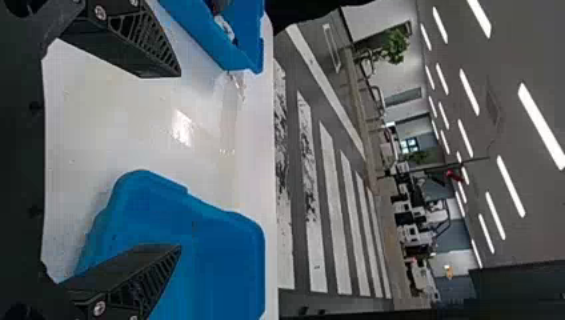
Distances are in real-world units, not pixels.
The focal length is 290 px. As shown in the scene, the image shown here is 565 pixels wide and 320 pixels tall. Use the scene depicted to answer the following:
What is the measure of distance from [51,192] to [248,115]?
1.403 feet

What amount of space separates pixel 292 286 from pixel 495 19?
4720 mm

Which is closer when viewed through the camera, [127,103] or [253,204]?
[127,103]

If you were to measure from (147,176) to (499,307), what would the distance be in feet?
4.971

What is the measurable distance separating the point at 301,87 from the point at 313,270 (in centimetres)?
223.1

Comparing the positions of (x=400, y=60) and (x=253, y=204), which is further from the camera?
(x=400, y=60)

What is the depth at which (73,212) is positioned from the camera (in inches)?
10.95

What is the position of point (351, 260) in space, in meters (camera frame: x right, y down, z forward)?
(0.851, 1.356, 3.834)

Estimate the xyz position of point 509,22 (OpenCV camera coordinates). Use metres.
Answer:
(3.027, -1.859, 3.902)

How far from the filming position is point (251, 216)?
0.558m

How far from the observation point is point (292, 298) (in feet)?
7.192

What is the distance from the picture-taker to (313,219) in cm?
300.0

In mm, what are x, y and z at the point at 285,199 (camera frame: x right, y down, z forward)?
(-10, 351, 2502)

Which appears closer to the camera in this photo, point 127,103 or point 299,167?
point 127,103

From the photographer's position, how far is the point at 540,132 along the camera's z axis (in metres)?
3.829

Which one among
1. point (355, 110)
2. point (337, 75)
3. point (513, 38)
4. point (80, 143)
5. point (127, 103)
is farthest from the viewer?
point (355, 110)

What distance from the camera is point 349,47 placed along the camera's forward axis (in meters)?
8.523

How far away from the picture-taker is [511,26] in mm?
3907

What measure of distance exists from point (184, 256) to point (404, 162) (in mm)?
8651

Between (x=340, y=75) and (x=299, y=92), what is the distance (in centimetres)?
357.3

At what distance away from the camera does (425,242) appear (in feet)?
28.918

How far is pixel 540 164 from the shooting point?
4201 millimetres

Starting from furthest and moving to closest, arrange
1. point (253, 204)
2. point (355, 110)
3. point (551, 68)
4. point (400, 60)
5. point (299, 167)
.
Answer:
1. point (400, 60)
2. point (355, 110)
3. point (551, 68)
4. point (299, 167)
5. point (253, 204)
